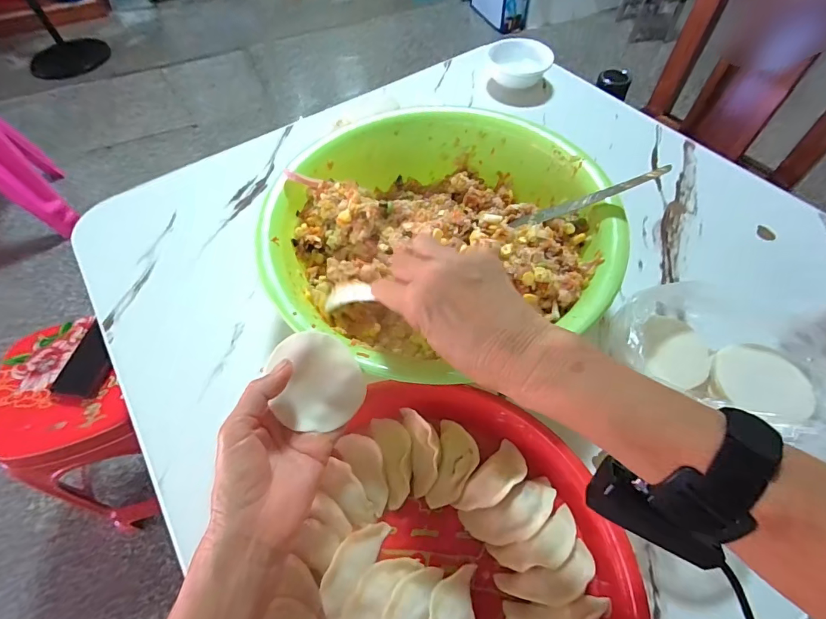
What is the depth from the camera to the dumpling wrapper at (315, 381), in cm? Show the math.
Opposite edges: (315, 330), (315, 432)
Real span parallel to the image plane ≈ 7.8 cm
Apparent span = 432 - 330 = 102 px
Focal length ≈ 420 px
Distance = focal length × real span / apparent span = 420 × 7.8 / 102 = 32.1 cm
